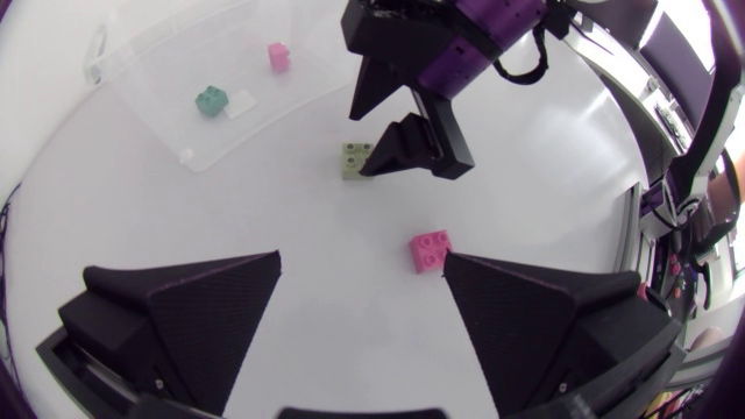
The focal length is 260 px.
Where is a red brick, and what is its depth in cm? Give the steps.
Location: (427, 251)
Edge pixels: (427, 233), (435, 269)
Apparent size = √((435 − 427)² + (269 − 233)²) = 37 px
Actual size ≈ 3.1 cm
Distance from the camera = focal length × actual size ÷ apparent size = 260 × 3.1 ÷ 37 = 21.8 cm
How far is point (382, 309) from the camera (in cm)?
20.8
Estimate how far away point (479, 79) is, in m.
0.367
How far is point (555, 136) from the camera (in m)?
0.333
